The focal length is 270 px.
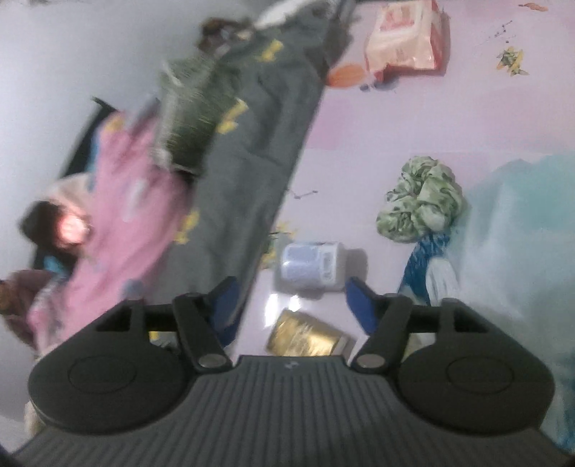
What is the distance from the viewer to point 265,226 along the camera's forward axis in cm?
35.2

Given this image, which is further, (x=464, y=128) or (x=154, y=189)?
(x=154, y=189)

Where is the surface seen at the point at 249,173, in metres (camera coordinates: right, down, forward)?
(-0.061, -0.066, 0.368)

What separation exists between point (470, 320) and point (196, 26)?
123.32 inches

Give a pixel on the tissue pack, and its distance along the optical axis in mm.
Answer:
(404,37), 284 mm

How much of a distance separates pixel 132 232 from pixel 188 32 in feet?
8.915

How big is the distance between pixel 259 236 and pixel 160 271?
194 millimetres

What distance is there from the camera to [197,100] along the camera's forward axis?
526 mm

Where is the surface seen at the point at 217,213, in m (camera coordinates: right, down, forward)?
(-0.104, -0.010, 0.359)

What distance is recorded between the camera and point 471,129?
0.787ft

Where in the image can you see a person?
(60,223)

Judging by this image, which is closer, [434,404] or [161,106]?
[434,404]

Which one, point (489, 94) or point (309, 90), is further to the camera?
point (309, 90)

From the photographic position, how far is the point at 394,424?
0.038 metres

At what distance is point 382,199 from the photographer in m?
0.282

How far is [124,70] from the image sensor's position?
180.7 centimetres

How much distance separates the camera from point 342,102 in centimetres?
37.2

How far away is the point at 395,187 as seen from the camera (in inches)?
10.21

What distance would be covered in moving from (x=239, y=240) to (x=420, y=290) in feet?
0.782
